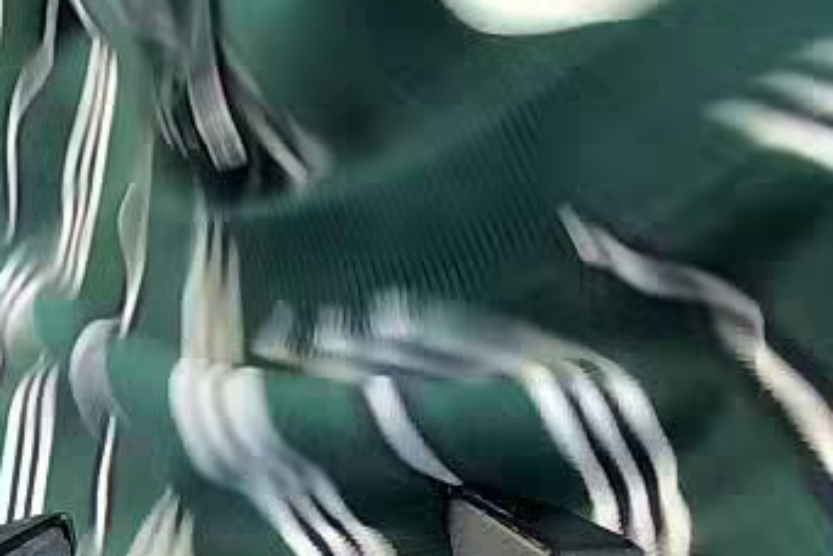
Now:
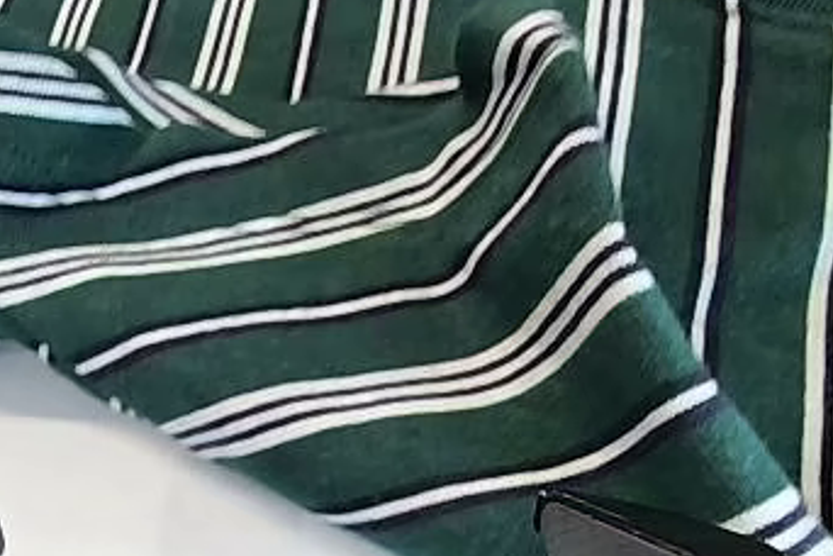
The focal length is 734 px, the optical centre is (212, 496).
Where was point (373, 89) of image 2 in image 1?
moved
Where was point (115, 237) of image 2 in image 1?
moved
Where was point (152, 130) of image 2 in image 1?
moved
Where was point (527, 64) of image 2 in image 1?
moved
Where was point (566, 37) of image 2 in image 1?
moved
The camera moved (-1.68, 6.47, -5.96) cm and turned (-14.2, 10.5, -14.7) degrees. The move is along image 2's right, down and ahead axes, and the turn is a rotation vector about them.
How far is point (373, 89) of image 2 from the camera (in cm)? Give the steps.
Same point in image 1: it moved, so can't triangulate
Estimated depth: about 15.1 cm
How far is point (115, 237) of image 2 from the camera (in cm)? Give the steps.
Same point in image 1: it moved, so can't triangulate
Estimated depth: about 15.1 cm
